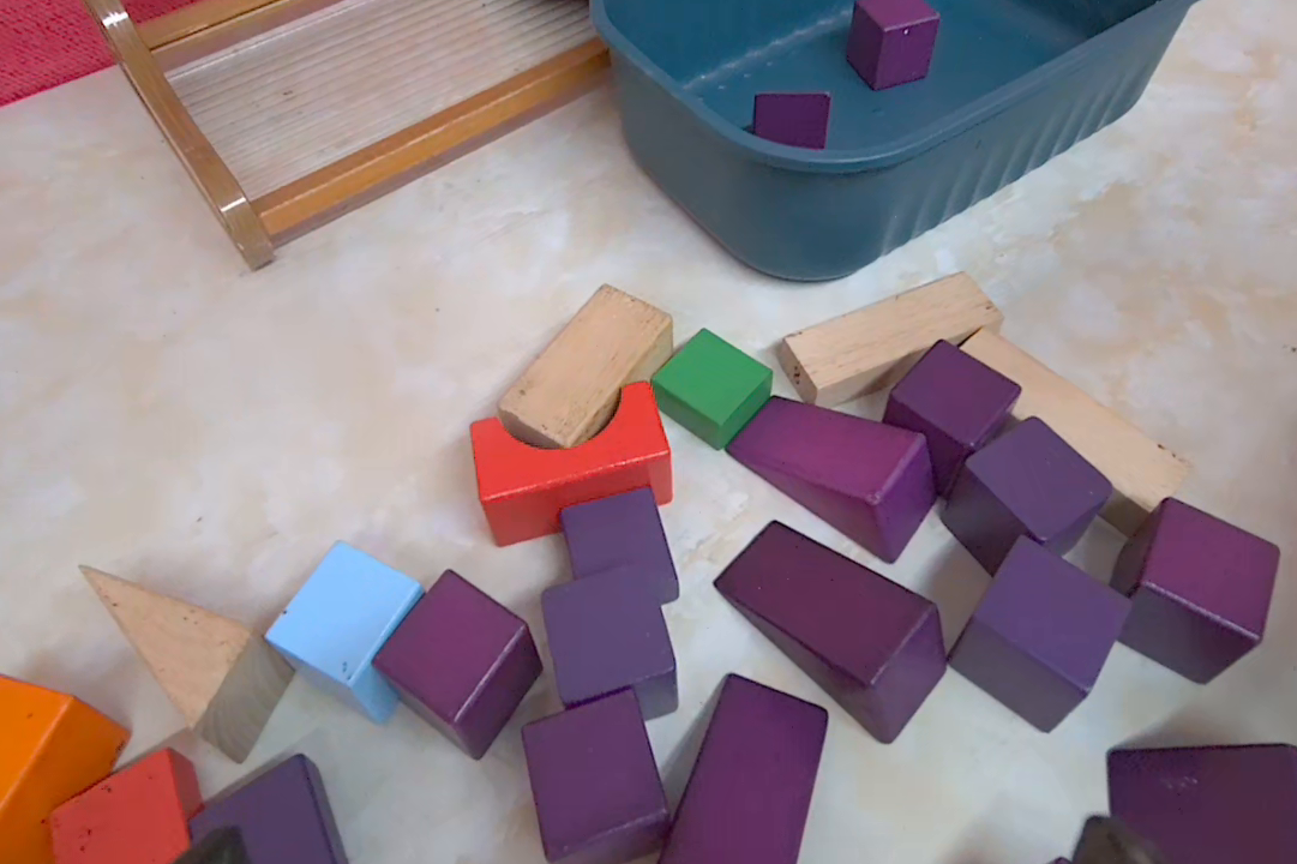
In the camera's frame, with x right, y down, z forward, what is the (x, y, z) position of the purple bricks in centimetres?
(5.0, 5.7, 21.7)
